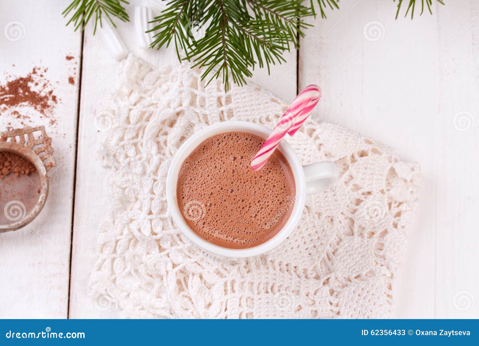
[INFO] width of the crochet doily in scene (centimeters): 21
[INFO] depth to the candy cane located at column 288, row 123 (centimeters): 41
[INFO] width of the white mug in scene (centimeters): 9
[INFO] the white mug z distance from camera (centimeters): 42
